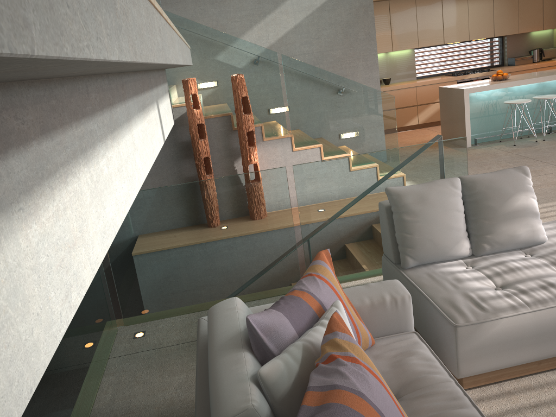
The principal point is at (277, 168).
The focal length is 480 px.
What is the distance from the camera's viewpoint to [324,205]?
353cm

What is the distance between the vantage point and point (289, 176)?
5.56m

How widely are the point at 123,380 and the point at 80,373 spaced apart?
0.36 m

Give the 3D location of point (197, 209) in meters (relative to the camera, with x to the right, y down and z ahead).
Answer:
(-0.57, 0.29, 3.39)

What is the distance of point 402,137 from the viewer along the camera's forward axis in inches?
347

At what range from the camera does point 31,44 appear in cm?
35

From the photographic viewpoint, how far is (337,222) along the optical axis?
3571mm

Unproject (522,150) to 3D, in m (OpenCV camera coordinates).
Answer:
(3.44, -0.25, 6.75)

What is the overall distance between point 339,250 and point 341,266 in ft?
0.46

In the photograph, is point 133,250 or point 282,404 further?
point 133,250

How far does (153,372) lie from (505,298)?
2.05 meters

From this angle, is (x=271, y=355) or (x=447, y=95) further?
(x=447, y=95)

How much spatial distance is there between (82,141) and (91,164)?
0.09m

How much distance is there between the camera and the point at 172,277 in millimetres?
3469

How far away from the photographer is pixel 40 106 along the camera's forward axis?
3.89 feet

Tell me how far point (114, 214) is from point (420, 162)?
2.46 meters

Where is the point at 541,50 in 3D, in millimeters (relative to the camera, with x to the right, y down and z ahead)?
(5436, -2422, 9895)

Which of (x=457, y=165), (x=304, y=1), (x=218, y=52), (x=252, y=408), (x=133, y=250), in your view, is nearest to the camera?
(x=252, y=408)

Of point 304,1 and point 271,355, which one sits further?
point 304,1

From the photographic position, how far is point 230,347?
172 cm

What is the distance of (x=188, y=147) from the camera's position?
5.32 metres

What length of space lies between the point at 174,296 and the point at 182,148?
217cm

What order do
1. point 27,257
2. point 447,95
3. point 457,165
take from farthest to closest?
point 447,95
point 457,165
point 27,257
